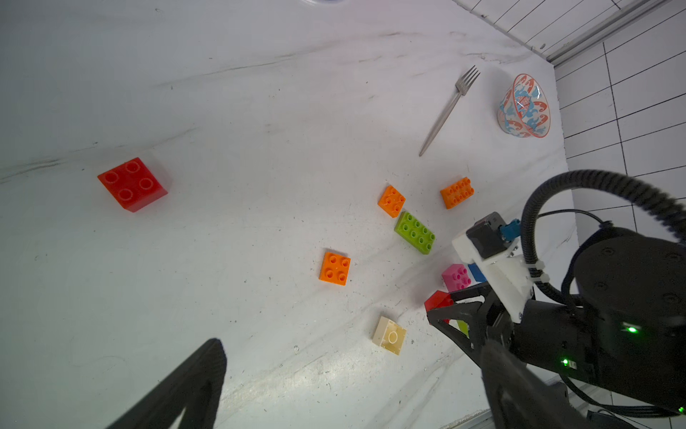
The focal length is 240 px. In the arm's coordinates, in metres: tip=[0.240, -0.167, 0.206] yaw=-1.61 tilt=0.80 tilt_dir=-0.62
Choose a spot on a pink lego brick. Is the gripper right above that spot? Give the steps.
Pink lego brick: at (456, 277)
Going straight down, the gripper lands at: (269, 294)
Gap right in the image: about 0.257 m
Gap up in the image: about 0.010 m
Image right, in the arm's axes = (cos(yaw), sin(yaw)) = (cos(-1.61), sin(-1.61)) = (-0.039, -0.999)
Image up, in the arm's axes = (-sin(yaw), cos(yaw)) = (0.999, -0.039)
Move = gap right * image right + gap up * image up = 0.257 * (-0.039, -0.999) + 0.010 * (0.999, -0.039) = (0.000, -0.257) m
Target = tip + move = (0.240, -0.167) + (0.000, -0.257) = (0.240, -0.424) m
Distance to move = sqrt(0.000^2 + (-0.257)^2) = 0.257 m
Lined up (within 0.02 m)? 0.257 >= 0.02, so no
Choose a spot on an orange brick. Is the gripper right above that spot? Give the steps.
Orange brick: at (337, 264)
Going straight down, the gripper lands at: (269, 294)
Gap right in the image: about 0.074 m
Gap up in the image: about 0.030 m
Image right, in the arm's axes = (cos(yaw), sin(yaw)) = (cos(-1.61), sin(-1.61)) = (-0.039, -0.999)
Image up, in the arm's axes = (-sin(yaw), cos(yaw)) = (0.999, -0.039)
Move = gap right * image right + gap up * image up = 0.074 * (-0.039, -0.999) + 0.030 * (0.999, -0.039) = (0.027, -0.075) m
Target = tip + move = (0.240, -0.167) + (0.027, -0.075) = (0.267, -0.242) m
Distance to move = sqrt(0.027^2 + (-0.075)^2) = 0.080 m
Lined up (within 0.02 m)? 0.080 >= 0.02, so no
